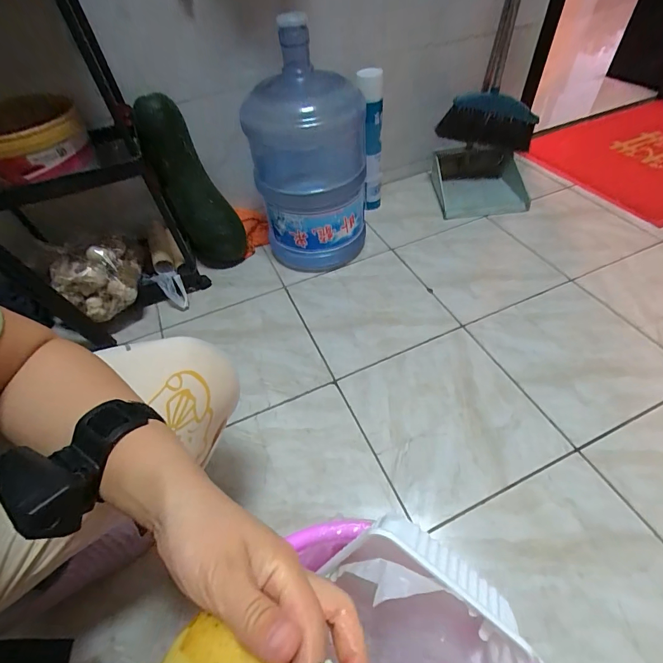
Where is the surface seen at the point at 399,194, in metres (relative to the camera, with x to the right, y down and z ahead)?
(0.212, -0.423, 1.135)

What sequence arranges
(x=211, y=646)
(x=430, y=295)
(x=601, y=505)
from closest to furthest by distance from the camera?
(x=211, y=646) → (x=601, y=505) → (x=430, y=295)

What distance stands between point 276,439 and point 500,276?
24.45 inches

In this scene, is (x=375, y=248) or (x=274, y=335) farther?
(x=375, y=248)

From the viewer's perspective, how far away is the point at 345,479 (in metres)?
0.607

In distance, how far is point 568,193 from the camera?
3.486ft

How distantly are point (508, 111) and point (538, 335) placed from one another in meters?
0.651

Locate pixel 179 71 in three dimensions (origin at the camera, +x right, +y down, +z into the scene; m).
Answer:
(-0.311, -0.534, 0.752)

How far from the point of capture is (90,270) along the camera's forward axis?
0.755 meters

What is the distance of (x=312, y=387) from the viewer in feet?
2.369

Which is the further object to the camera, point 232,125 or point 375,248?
point 375,248

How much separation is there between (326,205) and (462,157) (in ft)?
1.840

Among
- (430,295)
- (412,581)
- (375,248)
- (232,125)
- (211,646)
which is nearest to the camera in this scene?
(211,646)

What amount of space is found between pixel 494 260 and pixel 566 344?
26.5cm

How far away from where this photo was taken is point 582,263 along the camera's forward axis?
34.81 inches

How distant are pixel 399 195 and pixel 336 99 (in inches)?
20.71

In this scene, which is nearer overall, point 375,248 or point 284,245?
point 284,245

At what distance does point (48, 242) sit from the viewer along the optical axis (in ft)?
2.503

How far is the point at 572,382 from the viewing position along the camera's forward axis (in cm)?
67.3

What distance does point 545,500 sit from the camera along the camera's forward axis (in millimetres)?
558

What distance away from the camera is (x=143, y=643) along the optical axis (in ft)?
1.591

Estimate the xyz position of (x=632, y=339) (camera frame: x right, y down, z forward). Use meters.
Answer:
(0.601, 0.015, 0.732)

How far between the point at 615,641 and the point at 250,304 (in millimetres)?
821
